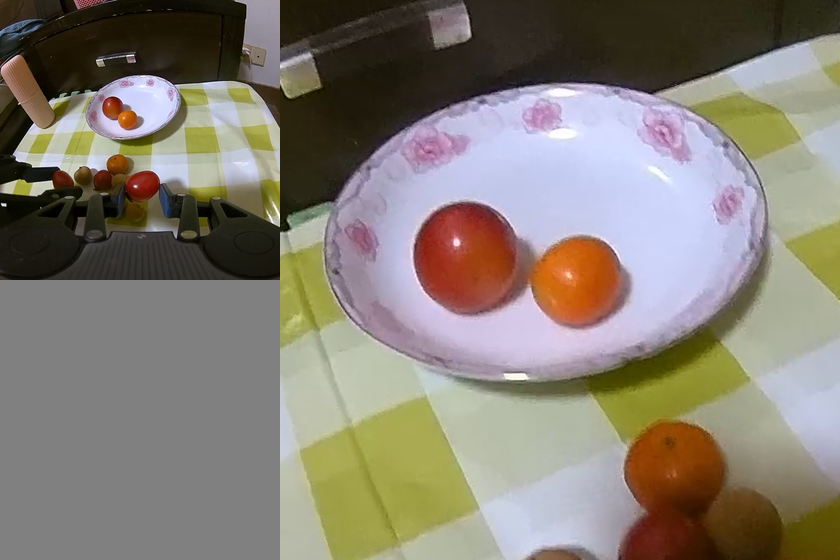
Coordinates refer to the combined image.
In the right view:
Compared with the small tomato near (663, 551), is the spot at (329, 48) closer to the camera?
No.
Which has the lower depth value, the spot at (286, 502) or the spot at (548, 174)?
The spot at (286, 502).
Check whether the small orange near (577, 279) lies at a greater depth than the spot at (803, 527).
Yes.
How far is the small tomato near (663, 551) located from the small orange near (577, 279) in centimetres?
Approx. 11.0 centimetres.
Let me know whether the spot at (710, 307) is farther from the camera than 20 centimetres.
Yes.
Who's farther from the camera here, the spot at (692, 493) or the spot at (328, 77)?
The spot at (328, 77).
Please determine how far apart the spot at (692, 493) and the spot at (710, 307) are. (Unit: centimetres)
Approx. 6.9 centimetres.
